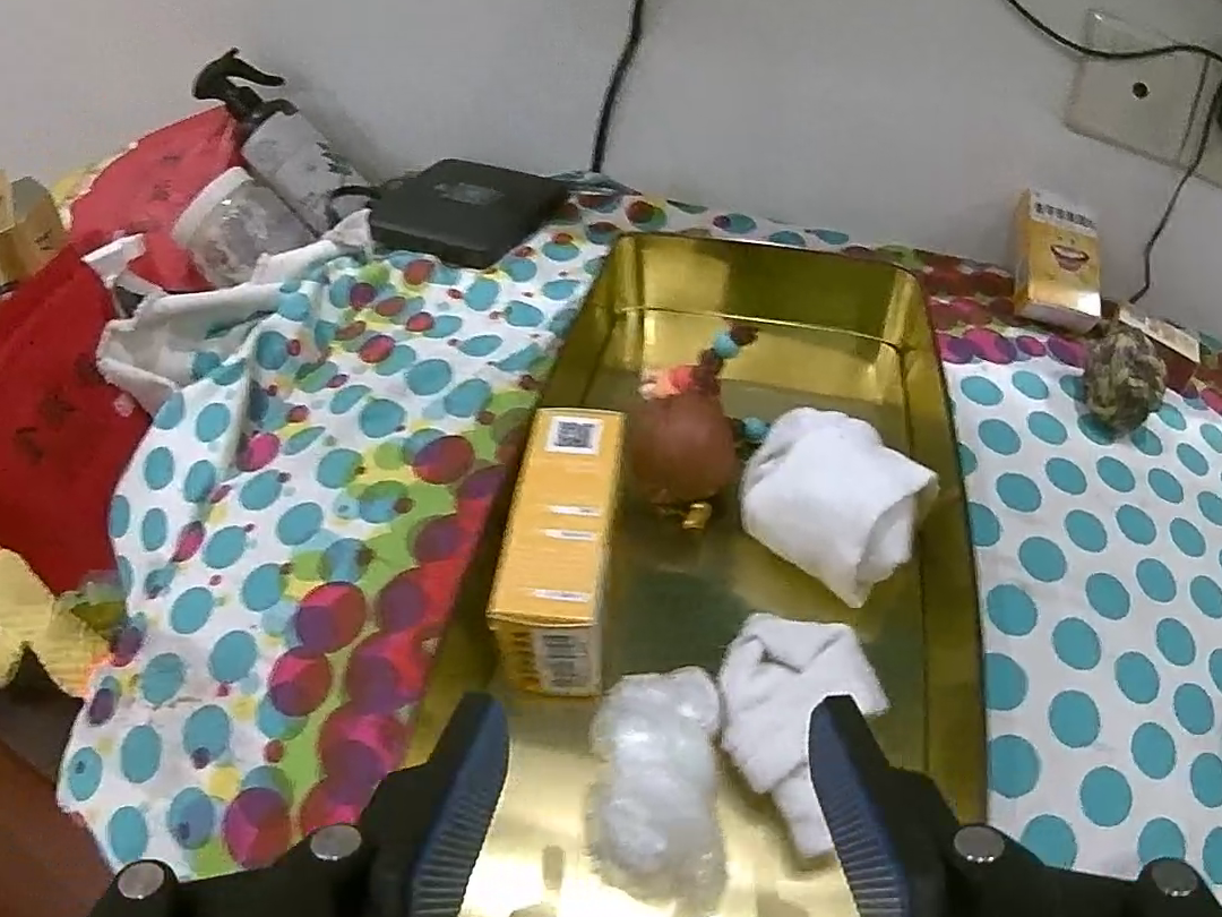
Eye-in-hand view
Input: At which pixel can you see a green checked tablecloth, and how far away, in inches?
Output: not visible
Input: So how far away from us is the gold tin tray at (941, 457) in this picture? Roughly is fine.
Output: 10 inches
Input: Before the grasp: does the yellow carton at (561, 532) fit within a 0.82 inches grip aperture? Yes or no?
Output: no
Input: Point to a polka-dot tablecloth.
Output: (1155, 600)
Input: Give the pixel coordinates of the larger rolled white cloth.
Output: (838, 510)
